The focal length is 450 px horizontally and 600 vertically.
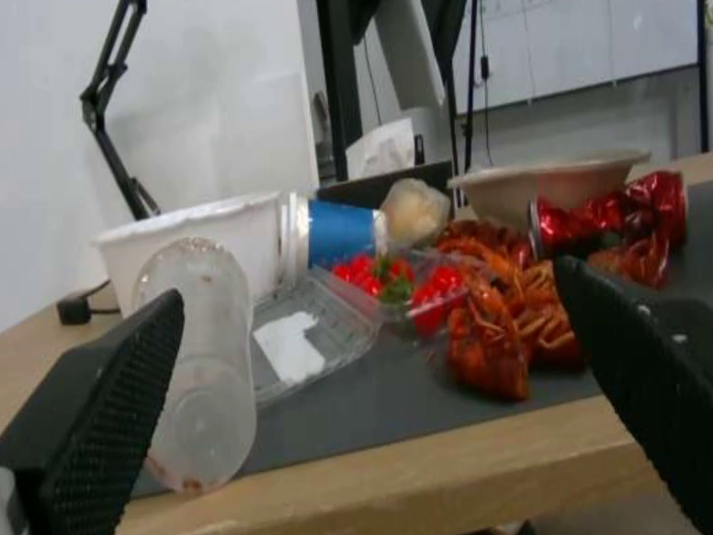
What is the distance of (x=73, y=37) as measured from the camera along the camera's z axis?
2.490 feet

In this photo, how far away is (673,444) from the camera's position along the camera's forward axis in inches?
3.27

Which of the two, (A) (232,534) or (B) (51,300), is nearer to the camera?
(A) (232,534)

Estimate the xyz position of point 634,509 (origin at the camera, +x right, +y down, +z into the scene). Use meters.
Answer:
(0.751, 0.490, 1.262)

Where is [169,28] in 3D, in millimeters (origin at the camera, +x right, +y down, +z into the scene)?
(-334, -321, 772)

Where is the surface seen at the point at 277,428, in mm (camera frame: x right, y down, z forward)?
(-47, 72, 266)

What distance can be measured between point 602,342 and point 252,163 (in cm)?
73.5

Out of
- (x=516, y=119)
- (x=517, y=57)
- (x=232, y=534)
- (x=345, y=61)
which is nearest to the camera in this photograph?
(x=232, y=534)

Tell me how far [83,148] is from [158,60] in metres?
0.187

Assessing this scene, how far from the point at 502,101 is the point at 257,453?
2.653m

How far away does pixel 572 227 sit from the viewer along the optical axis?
0.422m

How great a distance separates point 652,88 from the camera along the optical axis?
3052mm

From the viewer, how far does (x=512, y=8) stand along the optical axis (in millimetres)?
2536

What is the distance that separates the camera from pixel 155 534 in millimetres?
204

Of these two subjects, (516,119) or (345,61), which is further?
(516,119)

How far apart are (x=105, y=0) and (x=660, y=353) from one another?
91.6 cm

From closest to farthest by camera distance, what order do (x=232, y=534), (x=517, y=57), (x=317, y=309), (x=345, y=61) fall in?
(x=232, y=534)
(x=317, y=309)
(x=345, y=61)
(x=517, y=57)

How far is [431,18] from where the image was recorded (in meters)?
1.320

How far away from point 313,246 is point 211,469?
0.960ft

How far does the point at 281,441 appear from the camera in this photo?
254mm

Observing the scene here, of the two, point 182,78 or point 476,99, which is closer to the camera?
point 182,78

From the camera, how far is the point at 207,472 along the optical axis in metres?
0.220

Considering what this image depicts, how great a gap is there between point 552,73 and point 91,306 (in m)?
2.641
